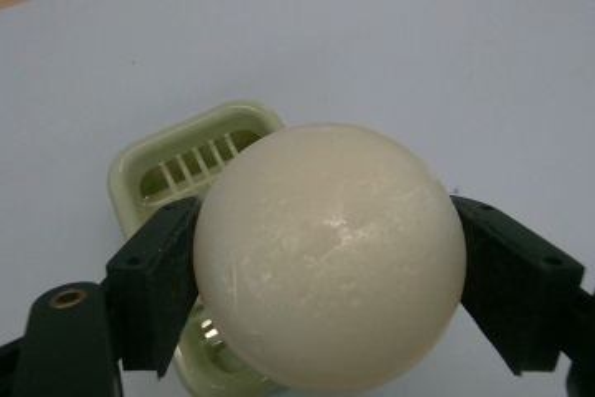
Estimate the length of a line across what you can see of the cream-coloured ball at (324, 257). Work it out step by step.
Actual size ≈ 6.1 cm
Edges: (194, 257), (463, 257)
Size in pixels = 463 − 194 = 269 px
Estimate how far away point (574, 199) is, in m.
0.189
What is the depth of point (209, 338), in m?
0.145
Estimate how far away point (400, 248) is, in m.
0.074
